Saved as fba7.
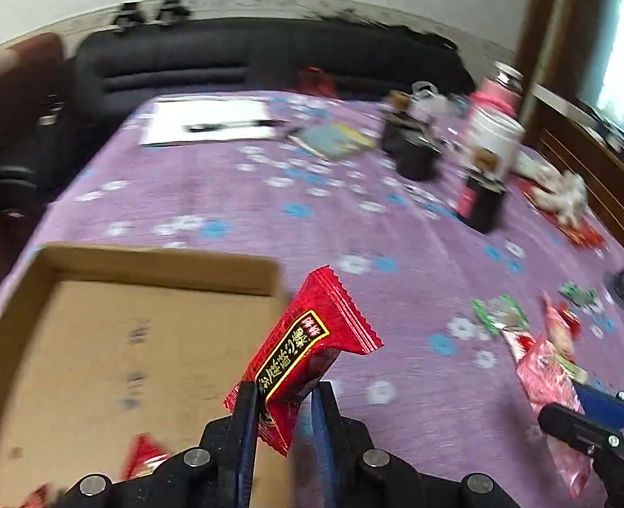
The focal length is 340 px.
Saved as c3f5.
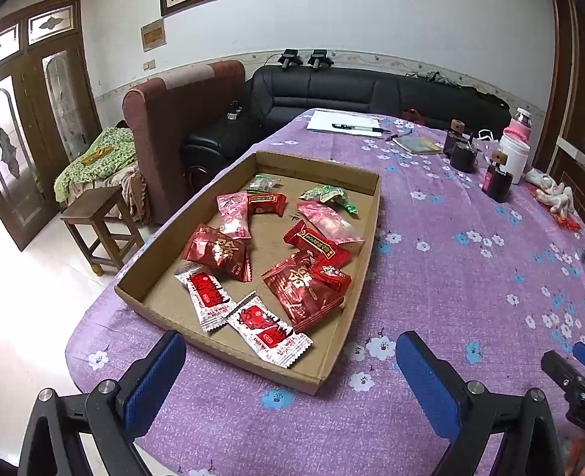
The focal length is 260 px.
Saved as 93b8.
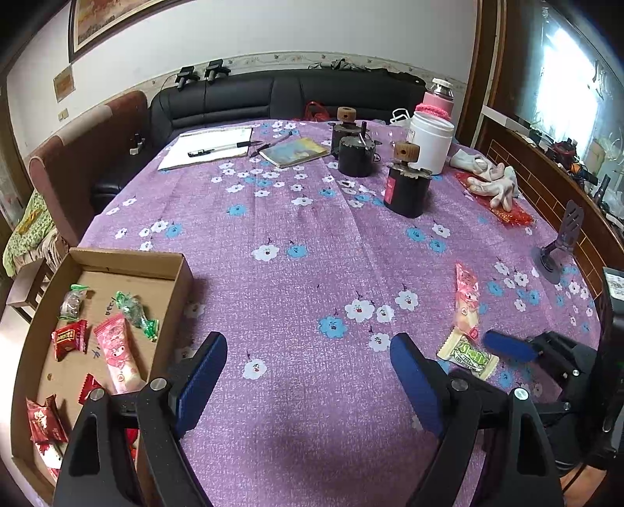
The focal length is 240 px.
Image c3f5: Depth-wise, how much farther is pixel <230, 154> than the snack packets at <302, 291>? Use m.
Just about 1.066 meters.
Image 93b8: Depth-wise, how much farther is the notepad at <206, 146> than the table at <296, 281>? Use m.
Estimated 0.207 meters.
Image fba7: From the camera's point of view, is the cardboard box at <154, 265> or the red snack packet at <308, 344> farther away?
The cardboard box, by depth.
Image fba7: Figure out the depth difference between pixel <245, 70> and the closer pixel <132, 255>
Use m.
Close to 1.001 meters.
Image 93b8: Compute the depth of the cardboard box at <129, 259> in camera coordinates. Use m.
0.198 meters.
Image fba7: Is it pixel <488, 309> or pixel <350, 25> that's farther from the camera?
My answer is pixel <350, 25>.
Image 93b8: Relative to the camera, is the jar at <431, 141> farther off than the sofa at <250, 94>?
no
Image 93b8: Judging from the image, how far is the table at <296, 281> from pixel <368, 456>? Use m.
Somewhere around 0.166 meters.
